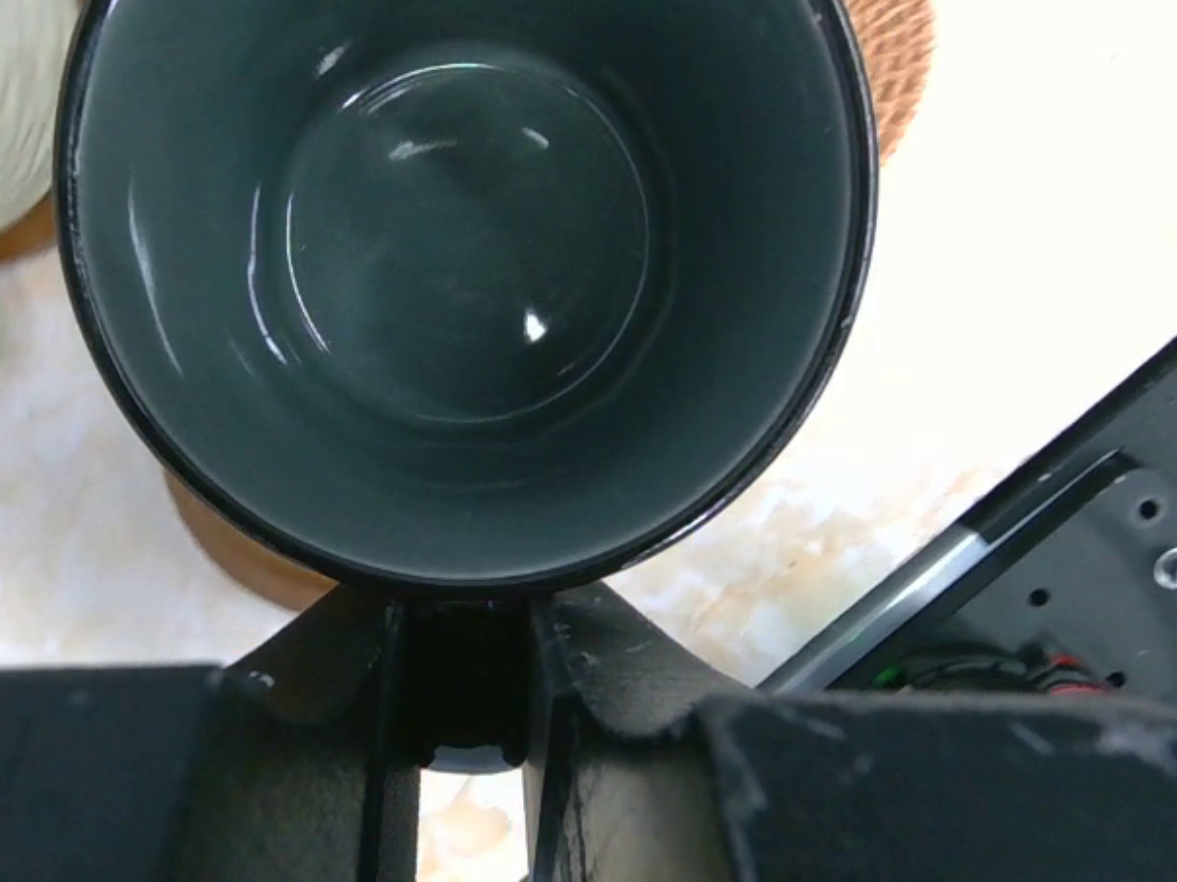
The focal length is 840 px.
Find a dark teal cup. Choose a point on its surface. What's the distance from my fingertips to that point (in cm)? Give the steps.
Where the fingertips would meet: at (475, 525), depth ≈ 14.9 cm
Dark teal cup: at (464, 183), depth ≈ 12.9 cm
Forward = object depth − fingertip depth = 12.9 − 14.9 = -2.0 cm
Right of the fingertips ≈ -0.2 cm
Down from the fingertips ≈ -5.5 cm
Distance = √(forward² + right² + down²) = √((-2.0)² + (-0.2)² + (-5.5)²) = 5.9 cm
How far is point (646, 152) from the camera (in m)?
0.12
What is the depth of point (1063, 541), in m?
0.26
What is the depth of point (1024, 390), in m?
0.25
